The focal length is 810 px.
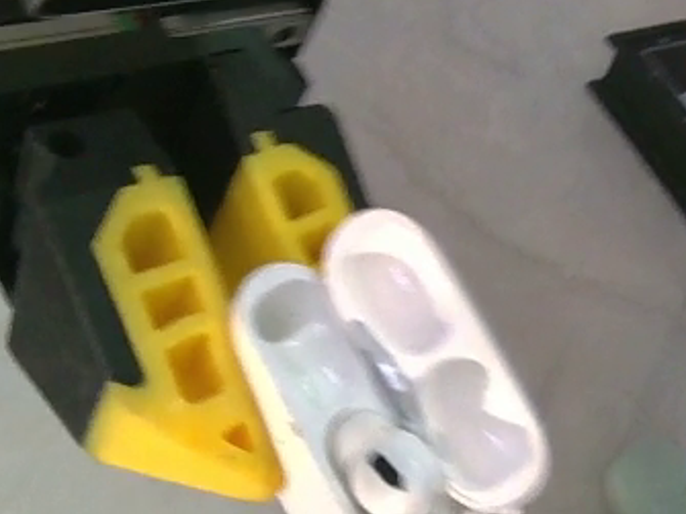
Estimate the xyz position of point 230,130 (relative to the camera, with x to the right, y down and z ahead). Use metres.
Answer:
(-0.022, -0.025, 0.162)

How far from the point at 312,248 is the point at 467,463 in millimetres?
53

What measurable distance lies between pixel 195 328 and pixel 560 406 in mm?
289

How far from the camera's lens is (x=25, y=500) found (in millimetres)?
354

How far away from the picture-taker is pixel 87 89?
15.2cm

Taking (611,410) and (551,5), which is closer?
(611,410)

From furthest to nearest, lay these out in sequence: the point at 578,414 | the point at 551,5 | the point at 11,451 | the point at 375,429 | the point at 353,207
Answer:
the point at 551,5, the point at 578,414, the point at 11,451, the point at 353,207, the point at 375,429

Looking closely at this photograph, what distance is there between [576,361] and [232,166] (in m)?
0.294

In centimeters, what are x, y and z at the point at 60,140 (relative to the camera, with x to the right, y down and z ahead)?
(-4.9, -2.0, 14.6)

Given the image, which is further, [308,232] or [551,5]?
[551,5]

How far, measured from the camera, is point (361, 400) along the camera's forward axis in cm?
14.8

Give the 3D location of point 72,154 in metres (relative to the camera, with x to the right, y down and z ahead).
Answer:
(-0.047, -0.018, 0.147)

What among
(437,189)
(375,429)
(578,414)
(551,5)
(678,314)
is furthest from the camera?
(551,5)

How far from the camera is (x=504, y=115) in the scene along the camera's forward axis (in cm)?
51.2

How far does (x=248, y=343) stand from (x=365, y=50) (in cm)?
42.1

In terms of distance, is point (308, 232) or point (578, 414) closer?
point (308, 232)

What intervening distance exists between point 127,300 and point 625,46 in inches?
17.30

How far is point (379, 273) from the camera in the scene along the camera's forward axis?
0.506ft

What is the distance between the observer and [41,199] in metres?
0.139

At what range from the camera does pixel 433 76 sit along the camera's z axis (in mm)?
527

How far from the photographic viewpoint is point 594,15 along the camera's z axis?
581 millimetres

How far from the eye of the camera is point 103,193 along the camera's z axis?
0.471ft

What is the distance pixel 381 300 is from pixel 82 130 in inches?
2.41
